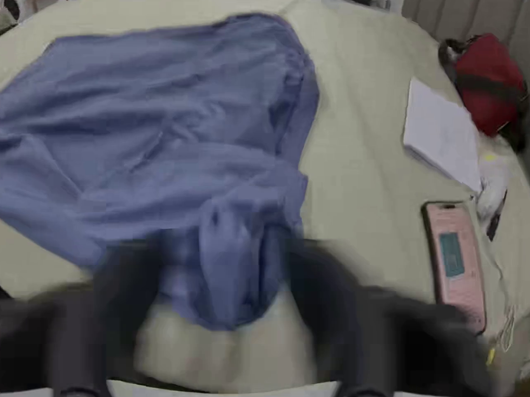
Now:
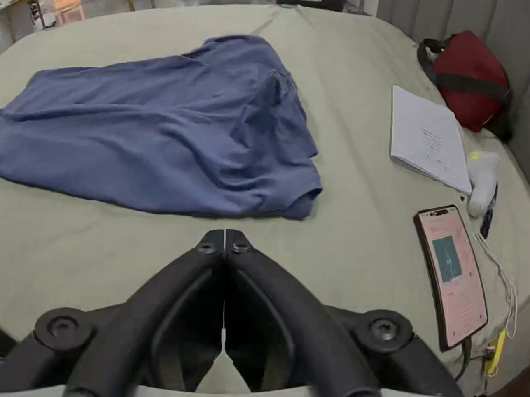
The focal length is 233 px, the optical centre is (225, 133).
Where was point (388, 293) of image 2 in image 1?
[389, 284]
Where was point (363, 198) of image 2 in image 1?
[371, 182]
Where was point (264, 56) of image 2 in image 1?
[283, 34]
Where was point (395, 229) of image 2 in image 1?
[403, 218]
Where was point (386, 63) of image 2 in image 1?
[406, 58]
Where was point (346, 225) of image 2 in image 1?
[352, 205]
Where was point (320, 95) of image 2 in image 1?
[337, 77]
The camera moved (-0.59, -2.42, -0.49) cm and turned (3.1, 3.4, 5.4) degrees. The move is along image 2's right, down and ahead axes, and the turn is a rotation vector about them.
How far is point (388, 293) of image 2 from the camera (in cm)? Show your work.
Match in image 1: (389, 284)
Lens distortion: too large to triangulate
Depth by eye ≈ 14.9 cm
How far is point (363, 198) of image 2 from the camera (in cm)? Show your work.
Match in image 1: (371, 182)
Lens distortion: too large to triangulate
Depth by eye ≈ 22.9 cm
